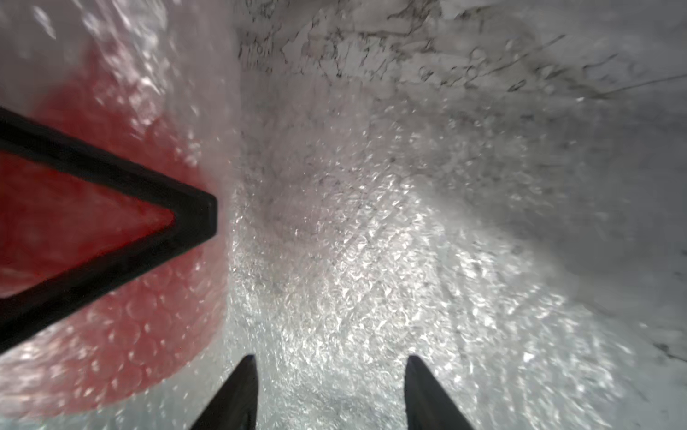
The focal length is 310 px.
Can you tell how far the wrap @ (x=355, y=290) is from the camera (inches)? 7.8 inches.
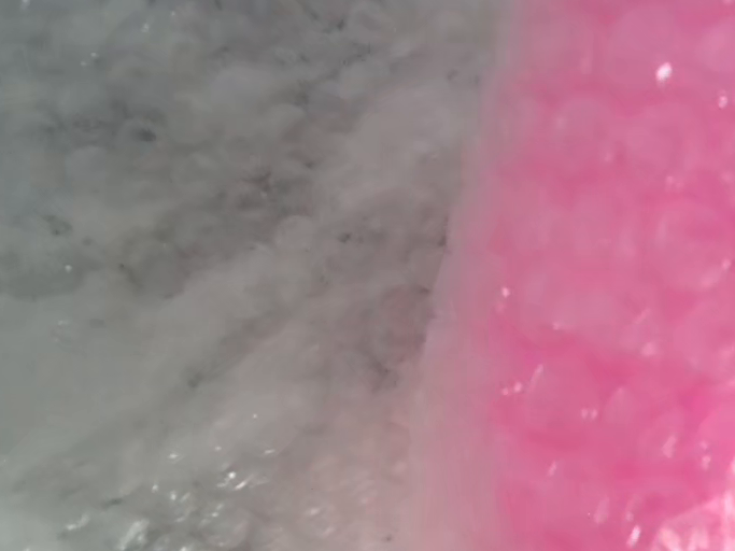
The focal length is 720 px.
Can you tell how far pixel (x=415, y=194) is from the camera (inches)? 6.5 inches.
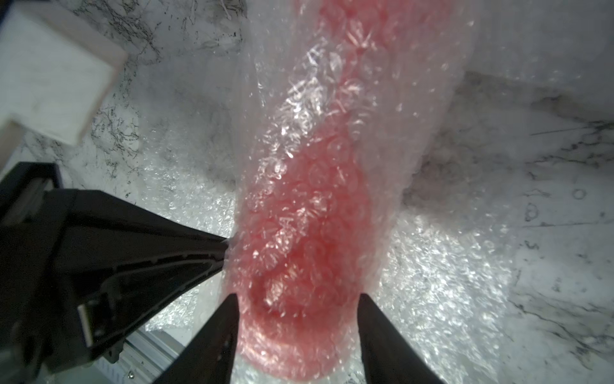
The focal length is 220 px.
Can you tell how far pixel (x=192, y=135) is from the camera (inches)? 8.4 inches.
